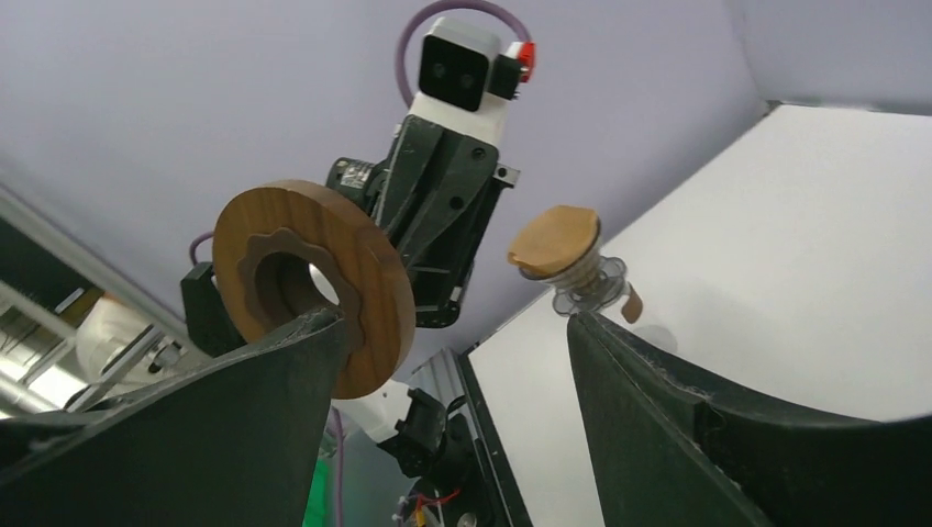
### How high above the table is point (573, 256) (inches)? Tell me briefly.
Its height is 8.4in.

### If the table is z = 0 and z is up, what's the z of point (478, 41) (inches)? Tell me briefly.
Its height is 17.5in.

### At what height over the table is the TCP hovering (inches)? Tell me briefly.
I'd estimate 15.8in.

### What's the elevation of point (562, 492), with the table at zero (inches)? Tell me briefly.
It's 0.0in up.

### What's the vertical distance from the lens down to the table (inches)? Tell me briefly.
The camera is at 18.6in.

